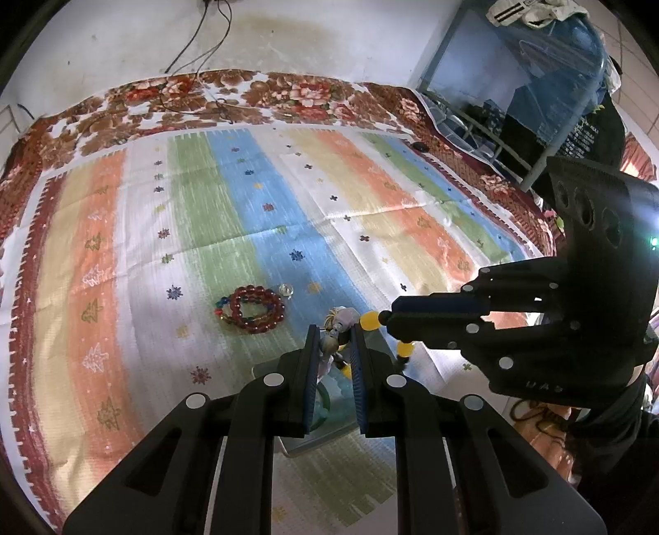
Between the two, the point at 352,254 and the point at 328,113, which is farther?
the point at 328,113

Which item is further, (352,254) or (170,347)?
(352,254)

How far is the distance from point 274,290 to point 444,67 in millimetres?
1645

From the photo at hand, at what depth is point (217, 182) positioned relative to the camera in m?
0.431

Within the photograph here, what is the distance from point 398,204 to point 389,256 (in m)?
0.189

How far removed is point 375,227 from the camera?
0.488m

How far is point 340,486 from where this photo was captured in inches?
7.97

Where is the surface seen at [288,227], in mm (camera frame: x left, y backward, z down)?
(77, -417, -75)

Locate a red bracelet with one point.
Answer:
[251, 309]

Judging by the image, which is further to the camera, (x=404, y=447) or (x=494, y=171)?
(x=494, y=171)

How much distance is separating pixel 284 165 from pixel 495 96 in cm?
204.7

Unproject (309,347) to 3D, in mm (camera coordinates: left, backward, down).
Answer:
(10, -100, 31)

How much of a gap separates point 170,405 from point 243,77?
1052mm

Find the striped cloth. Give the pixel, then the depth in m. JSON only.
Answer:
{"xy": [231, 205], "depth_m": 0.408}

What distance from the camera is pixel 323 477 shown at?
20.6 centimetres

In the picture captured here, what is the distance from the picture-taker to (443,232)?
22.08 inches

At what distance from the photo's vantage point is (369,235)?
46.8 centimetres

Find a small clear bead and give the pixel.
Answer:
(286,290)

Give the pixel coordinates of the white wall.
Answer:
(329, 37)

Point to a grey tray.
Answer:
(307, 440)

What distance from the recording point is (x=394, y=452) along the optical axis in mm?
240

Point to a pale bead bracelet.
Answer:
(338, 324)

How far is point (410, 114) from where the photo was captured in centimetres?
105.5
